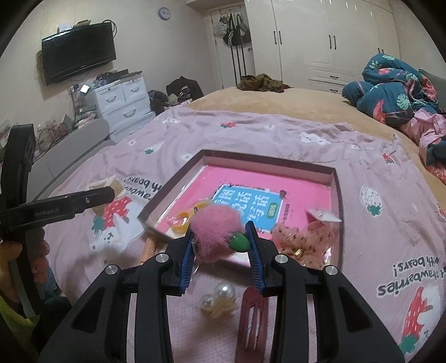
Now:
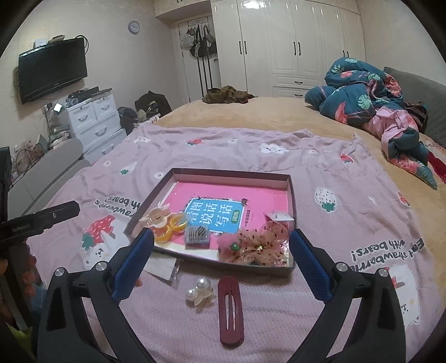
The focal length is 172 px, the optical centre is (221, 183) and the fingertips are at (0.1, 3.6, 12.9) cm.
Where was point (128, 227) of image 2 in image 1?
[144, 212]
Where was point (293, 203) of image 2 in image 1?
[340, 201]
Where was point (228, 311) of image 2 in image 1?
[250, 326]
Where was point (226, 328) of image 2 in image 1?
[244, 347]
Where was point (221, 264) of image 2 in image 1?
[250, 269]
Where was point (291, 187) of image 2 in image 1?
[337, 182]
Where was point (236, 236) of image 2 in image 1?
[272, 234]
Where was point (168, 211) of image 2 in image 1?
[193, 197]
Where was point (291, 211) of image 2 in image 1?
[335, 210]
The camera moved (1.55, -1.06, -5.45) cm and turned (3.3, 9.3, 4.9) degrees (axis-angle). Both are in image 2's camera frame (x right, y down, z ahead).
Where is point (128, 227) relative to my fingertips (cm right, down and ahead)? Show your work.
Same point in image 1: (144, 212)
Lens distortion: too large to triangulate
Estimated depth ≈ 29.7 cm
Right of the camera ≈ -18.4 cm
Down from the camera ≈ 8.8 cm
Offset = (right, down, depth) - fingertips = (-18.4, 8.8, 29.7) - (0.1, 3.6, 12.9) = (-18.5, 5.2, 16.8) cm
Between the fingers? no
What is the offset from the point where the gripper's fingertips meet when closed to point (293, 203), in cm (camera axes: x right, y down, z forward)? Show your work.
Same point in image 1: (340, 201)
Lens distortion: too large to triangulate
Estimated depth ≈ 30.7 cm
Right of the camera ≈ 13.9 cm
Down from the camera ≈ 3.8 cm
Offset = (right, down, depth) - fingertips = (13.9, 3.8, 30.7) - (0.1, 3.6, 12.9) = (13.8, 0.2, 17.8) cm
Between the fingers? no
